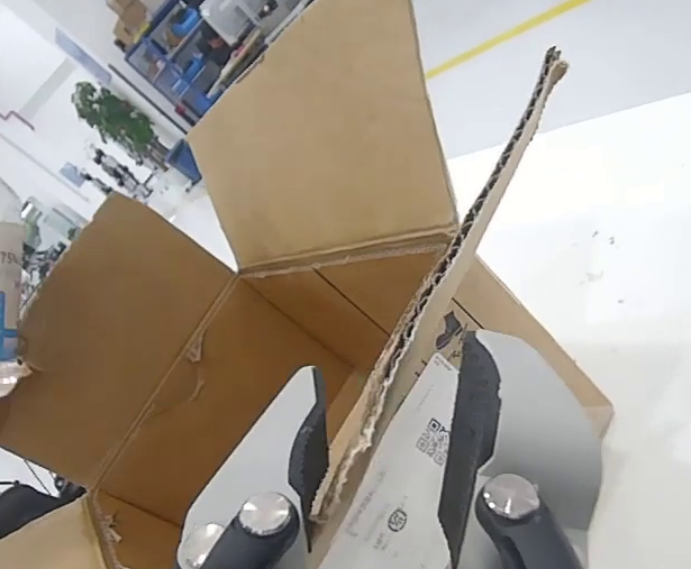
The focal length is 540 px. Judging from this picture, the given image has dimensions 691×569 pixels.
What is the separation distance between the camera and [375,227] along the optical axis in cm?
29.2

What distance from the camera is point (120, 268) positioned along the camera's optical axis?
48.0 cm

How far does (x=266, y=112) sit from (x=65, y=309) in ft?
0.811

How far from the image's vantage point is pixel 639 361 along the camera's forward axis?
31.8cm

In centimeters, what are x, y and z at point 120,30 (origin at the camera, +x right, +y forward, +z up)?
(-226.2, 599.7, 248.4)

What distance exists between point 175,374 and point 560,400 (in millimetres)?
452

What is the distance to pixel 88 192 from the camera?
23.185 feet

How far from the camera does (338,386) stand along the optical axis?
522mm

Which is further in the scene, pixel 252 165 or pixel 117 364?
pixel 117 364

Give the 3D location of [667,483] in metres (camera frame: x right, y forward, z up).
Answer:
(0.168, 0.256, -0.103)

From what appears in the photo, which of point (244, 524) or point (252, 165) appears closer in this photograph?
point (244, 524)

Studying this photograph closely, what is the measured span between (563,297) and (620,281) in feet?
0.149

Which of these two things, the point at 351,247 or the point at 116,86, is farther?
the point at 116,86

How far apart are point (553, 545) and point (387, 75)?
0.705 ft

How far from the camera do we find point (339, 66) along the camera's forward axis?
266mm

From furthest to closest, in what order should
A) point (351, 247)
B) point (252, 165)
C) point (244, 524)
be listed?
1. point (252, 165)
2. point (351, 247)
3. point (244, 524)

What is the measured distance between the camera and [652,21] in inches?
72.01

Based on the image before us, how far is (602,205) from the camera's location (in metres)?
0.441

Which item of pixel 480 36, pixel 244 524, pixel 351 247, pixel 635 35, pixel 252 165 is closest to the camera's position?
pixel 244 524

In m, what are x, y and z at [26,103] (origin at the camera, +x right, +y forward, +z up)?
(-3.810, 7.049, 2.094)

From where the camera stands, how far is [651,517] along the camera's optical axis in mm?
250

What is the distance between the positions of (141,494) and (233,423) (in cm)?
10.0

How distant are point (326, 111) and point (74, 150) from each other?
7.603m
